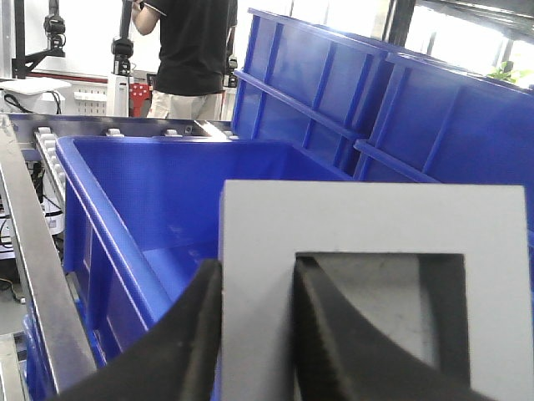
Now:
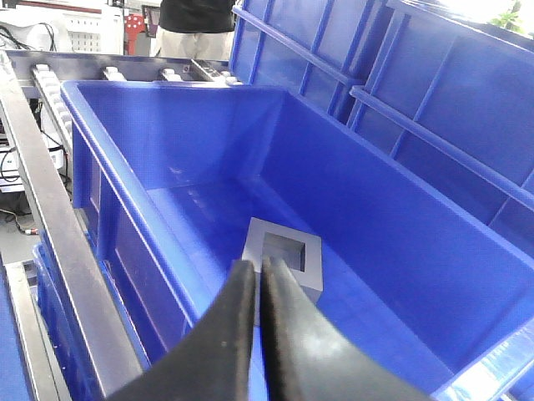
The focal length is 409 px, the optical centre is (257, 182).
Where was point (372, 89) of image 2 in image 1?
[377, 142]
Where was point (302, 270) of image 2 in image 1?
hidden
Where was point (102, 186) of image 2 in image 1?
[93, 245]
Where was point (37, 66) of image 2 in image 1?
[39, 129]
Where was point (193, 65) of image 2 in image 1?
[195, 125]
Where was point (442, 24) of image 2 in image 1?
[444, 76]
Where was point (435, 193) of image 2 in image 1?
hidden
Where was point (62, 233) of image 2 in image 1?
[49, 299]
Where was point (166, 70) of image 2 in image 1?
[168, 131]
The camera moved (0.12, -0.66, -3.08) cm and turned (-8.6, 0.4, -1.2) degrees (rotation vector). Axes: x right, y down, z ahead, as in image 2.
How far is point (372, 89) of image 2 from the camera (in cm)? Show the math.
Match in image 1: (377, 142)
Lens distortion: small
Corrected for the turn = (377, 142) rotated by (8.6, -0.4, 1.2) degrees = (378, 81)
Parallax in y = 81 - 89 = -8 px, too small to triangulate
Depth ~ 74.4 cm
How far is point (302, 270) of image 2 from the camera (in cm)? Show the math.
Match in image 1: hidden, so can't triangulate
Depth ~ 45.6 cm
